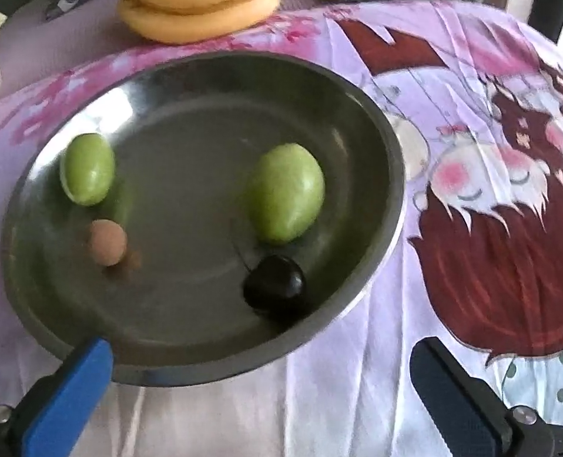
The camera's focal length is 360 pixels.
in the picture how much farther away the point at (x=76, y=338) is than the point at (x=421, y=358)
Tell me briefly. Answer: by 0.047 m
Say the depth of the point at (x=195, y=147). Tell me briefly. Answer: About 0.242 m.
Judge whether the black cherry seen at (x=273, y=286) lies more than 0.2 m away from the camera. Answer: no
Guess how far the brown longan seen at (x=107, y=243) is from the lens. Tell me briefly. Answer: Somewhere near 0.182 m.
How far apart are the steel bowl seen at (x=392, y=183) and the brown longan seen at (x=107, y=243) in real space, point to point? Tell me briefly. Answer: Around 0.153 m, point to point.
